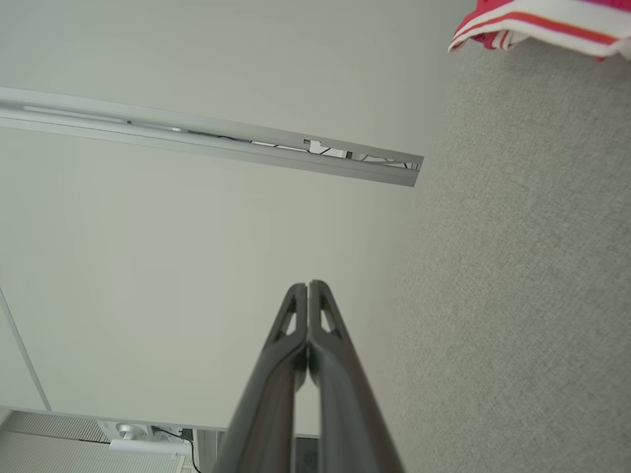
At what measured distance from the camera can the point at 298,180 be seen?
0.731 meters

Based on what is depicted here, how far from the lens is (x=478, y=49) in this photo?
0.315 metres

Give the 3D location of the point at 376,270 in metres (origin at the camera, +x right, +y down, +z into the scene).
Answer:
(0.157, 0.089, 0.834)

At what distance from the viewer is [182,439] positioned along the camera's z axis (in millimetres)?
1516

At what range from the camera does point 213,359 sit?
968 mm

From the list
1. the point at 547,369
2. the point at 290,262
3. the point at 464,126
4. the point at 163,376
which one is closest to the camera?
the point at 547,369

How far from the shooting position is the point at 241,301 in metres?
0.872

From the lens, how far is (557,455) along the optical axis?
0.151 m

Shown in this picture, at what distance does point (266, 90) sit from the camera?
653 mm

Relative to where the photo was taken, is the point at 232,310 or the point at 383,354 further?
the point at 232,310

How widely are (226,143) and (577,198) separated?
0.648 m

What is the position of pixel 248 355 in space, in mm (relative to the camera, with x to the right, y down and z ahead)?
(-211, 367, 963)

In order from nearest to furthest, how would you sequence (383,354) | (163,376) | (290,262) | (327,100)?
(383,354), (327,100), (290,262), (163,376)

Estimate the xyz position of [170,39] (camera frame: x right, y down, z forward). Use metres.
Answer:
(-0.272, -0.369, 0.611)

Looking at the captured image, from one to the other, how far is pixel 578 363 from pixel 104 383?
4.164 feet

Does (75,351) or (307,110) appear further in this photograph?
(75,351)

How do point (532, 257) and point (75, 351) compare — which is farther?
point (75, 351)

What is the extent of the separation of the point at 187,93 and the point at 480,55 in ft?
1.804

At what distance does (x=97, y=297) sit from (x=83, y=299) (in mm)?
42

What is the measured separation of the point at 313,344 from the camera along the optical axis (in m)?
0.080

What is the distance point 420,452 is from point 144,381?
1031mm

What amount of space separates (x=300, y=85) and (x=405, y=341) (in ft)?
1.729

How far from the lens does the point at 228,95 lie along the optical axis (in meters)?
0.657
